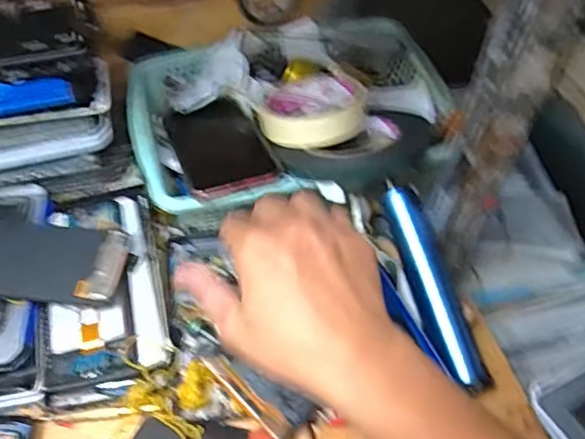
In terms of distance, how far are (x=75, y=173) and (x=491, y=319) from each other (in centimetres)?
40.5

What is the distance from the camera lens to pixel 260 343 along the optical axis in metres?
0.315

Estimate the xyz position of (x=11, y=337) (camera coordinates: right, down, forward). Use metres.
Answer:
(-0.212, 0.088, 0.407)

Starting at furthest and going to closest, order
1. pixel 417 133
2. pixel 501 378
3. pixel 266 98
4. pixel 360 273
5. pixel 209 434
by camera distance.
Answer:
pixel 266 98 > pixel 417 133 > pixel 501 378 > pixel 209 434 > pixel 360 273

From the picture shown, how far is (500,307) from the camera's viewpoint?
55.9cm

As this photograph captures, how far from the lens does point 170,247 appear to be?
50.0 cm

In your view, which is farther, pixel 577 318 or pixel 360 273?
pixel 577 318

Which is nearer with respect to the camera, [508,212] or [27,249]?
[27,249]

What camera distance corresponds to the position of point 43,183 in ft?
1.681

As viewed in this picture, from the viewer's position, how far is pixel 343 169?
0.476m

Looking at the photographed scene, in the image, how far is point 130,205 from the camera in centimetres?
49.5

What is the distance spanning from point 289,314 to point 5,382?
0.819 ft

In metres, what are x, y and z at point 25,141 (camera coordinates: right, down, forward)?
(-0.227, -0.066, 0.480)

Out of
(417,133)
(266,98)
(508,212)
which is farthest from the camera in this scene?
(508,212)

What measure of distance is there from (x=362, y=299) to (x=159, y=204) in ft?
0.682

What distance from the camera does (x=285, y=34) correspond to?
0.568 m

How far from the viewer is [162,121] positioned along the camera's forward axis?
21.57 inches

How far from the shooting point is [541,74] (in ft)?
1.113

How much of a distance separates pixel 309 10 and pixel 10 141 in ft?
0.948

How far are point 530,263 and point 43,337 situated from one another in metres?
0.459

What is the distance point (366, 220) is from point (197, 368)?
0.627 ft

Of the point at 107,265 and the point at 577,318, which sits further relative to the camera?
the point at 577,318

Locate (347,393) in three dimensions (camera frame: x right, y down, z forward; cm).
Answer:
(2.8, 9.0, 29.3)
